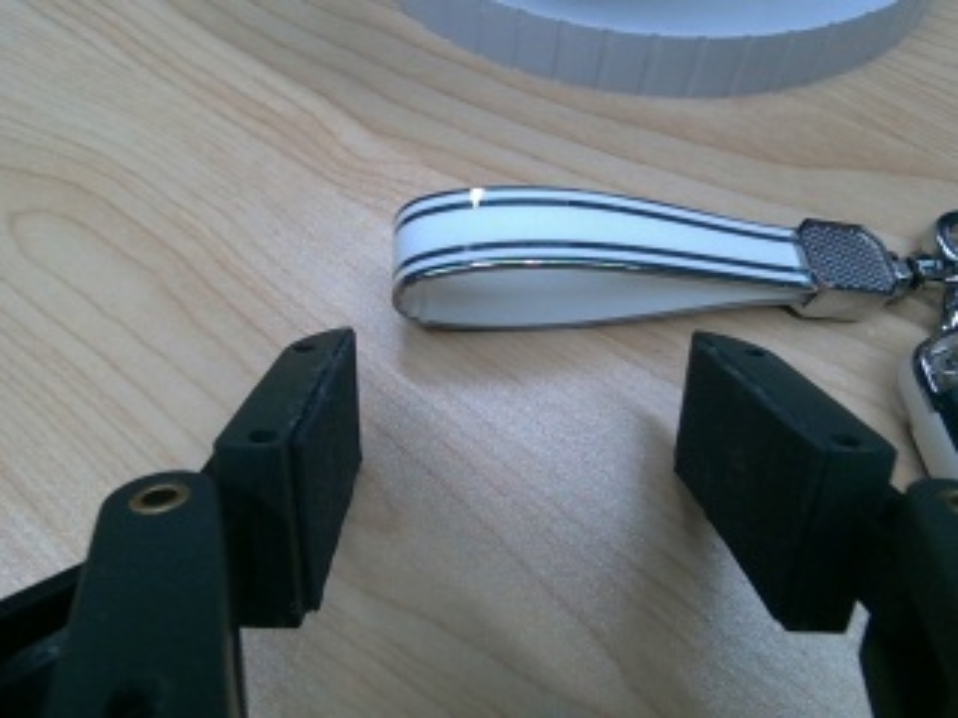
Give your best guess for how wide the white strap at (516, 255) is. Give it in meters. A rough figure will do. About 0.02 meters
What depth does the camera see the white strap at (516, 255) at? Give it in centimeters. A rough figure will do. About 10 centimeters
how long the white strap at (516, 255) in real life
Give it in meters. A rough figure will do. About 0.07 meters
